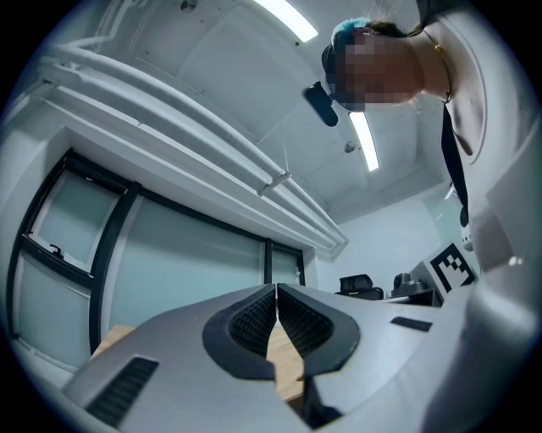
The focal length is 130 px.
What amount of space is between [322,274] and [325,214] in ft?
3.734

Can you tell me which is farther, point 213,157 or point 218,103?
point 218,103

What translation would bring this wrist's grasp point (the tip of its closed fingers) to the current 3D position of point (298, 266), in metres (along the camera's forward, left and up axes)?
(2.009, -0.463, -0.805)

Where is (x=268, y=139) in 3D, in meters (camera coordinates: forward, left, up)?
(1.878, 0.056, 1.266)

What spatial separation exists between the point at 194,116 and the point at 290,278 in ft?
7.157

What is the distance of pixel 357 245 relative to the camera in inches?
94.51

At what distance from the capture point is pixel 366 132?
1.281 meters

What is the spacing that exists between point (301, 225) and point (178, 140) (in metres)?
1.757

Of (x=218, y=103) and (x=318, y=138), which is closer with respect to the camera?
(x=218, y=103)

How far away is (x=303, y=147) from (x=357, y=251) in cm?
233.4

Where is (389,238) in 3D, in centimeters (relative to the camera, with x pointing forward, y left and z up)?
(198.6, -233.3, -42.0)

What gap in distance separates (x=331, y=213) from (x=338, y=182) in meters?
0.859

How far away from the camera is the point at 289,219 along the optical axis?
5.668 ft

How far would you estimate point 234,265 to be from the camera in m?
1.332

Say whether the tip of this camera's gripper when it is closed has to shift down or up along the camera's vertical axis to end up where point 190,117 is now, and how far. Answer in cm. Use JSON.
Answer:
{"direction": "up", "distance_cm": 68.7}

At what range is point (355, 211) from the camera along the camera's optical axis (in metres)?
2.725

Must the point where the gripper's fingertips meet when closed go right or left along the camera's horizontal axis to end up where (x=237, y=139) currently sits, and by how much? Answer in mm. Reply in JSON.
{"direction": "left", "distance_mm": 240}

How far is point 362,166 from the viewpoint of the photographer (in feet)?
7.354

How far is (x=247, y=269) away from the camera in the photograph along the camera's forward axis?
1.432m

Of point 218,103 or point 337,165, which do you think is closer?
point 218,103

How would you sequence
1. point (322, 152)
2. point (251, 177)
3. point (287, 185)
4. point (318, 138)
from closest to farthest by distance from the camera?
point (251, 177) → point (287, 185) → point (318, 138) → point (322, 152)

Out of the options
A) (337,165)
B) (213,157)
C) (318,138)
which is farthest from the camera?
(337,165)

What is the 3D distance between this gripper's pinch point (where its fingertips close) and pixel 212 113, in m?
0.987

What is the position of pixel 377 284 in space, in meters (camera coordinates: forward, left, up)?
(1.823, -1.984, -1.257)

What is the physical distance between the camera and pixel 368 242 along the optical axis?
2.260m

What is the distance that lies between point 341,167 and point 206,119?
2533 millimetres

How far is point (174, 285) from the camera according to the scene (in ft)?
2.741
